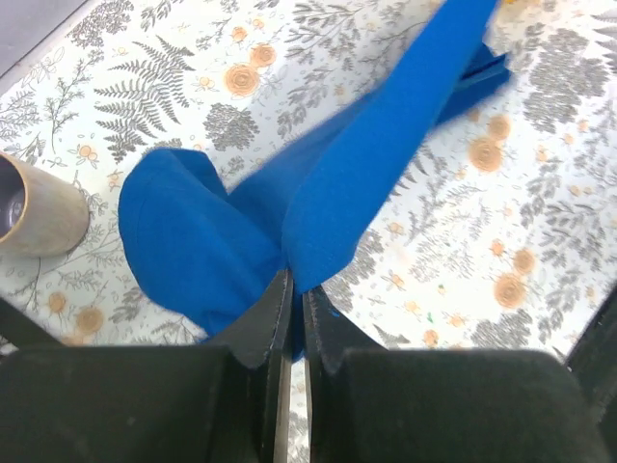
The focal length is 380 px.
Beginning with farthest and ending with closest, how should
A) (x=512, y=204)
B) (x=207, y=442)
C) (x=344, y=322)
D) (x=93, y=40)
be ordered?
(x=512, y=204), (x=93, y=40), (x=344, y=322), (x=207, y=442)

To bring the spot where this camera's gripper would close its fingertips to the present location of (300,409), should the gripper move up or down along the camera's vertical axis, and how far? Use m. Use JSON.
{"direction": "down", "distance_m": 0.175}

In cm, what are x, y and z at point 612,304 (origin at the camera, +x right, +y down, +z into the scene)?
(40.0, 8.9, 48.0)

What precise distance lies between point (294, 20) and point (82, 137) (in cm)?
28.5

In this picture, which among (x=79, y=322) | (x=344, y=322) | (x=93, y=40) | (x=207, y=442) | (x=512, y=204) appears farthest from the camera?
(x=512, y=204)

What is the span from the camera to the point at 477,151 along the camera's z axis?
0.472 meters

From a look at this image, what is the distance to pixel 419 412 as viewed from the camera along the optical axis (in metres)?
0.030

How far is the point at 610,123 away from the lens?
499mm

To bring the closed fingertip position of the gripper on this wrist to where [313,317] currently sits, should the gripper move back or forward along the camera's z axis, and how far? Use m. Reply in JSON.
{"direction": "back", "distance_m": 0.053}

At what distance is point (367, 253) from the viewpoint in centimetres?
44.4

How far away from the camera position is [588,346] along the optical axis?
0.469 meters

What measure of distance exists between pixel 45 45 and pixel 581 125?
66.9cm

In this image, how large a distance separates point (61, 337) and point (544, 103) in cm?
64.5

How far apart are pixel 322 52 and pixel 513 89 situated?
25.4cm

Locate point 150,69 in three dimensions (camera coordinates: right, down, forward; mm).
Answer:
(-173, -191, 434)

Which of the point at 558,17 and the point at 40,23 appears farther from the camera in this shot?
the point at 558,17

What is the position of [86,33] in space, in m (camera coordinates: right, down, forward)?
(-0.246, -0.232, 0.429)

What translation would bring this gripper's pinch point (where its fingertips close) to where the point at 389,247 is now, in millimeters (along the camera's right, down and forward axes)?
(107, -3, 298)

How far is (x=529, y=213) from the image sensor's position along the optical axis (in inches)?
18.62

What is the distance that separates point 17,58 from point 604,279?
29.68 inches

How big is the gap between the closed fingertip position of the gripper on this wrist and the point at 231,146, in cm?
32.1

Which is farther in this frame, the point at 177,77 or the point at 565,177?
the point at 565,177

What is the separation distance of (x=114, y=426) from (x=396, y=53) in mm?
524

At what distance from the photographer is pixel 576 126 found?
49.3 cm

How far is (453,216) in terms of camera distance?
0.460 metres

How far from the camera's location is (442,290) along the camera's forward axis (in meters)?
0.450

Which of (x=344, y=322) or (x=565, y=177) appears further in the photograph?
(x=565, y=177)
